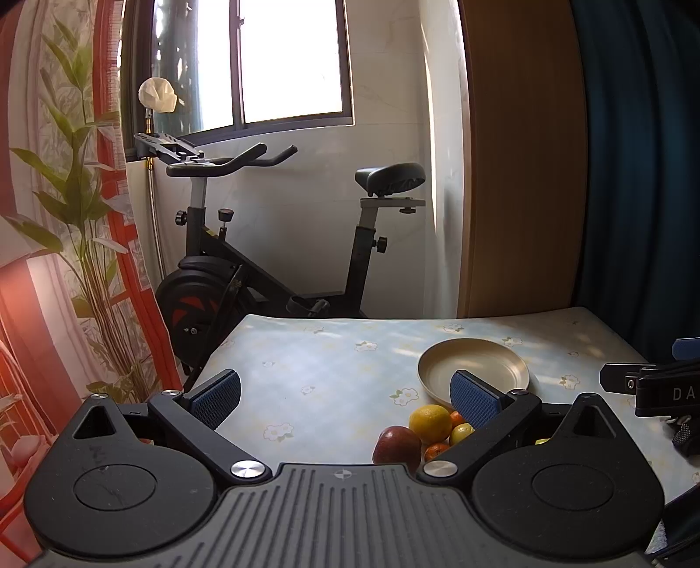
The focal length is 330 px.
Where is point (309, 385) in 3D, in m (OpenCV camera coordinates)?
(-0.066, 0.142, 0.557)

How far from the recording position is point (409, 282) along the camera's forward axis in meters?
1.363

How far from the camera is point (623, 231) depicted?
582mm

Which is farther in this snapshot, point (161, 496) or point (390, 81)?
point (390, 81)

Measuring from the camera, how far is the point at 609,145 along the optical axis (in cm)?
54.3

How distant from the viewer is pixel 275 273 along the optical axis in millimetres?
1386

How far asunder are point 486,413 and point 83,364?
813 mm

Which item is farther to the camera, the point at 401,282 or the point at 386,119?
the point at 401,282

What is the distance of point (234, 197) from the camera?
1266 mm

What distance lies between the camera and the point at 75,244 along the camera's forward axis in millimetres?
552

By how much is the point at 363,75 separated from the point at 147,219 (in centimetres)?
106.8

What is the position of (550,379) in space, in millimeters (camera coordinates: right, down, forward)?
(359, 136, 499)

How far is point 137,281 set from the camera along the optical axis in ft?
2.589

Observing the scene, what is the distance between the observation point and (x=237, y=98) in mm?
1195

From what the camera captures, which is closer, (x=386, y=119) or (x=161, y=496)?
(x=161, y=496)

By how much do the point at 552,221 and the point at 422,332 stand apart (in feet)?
1.358

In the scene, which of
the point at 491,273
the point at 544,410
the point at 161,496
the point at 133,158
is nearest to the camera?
the point at 161,496

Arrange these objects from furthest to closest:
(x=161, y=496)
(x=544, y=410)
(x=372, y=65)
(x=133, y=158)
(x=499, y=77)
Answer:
1. (x=133, y=158)
2. (x=372, y=65)
3. (x=499, y=77)
4. (x=544, y=410)
5. (x=161, y=496)

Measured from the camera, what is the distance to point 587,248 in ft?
2.223

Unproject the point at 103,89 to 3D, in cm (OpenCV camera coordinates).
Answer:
(-62.6, -54.8, 54.3)

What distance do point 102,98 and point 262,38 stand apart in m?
0.852

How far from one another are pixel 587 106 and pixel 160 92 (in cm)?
157.3

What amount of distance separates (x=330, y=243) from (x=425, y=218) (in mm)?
391
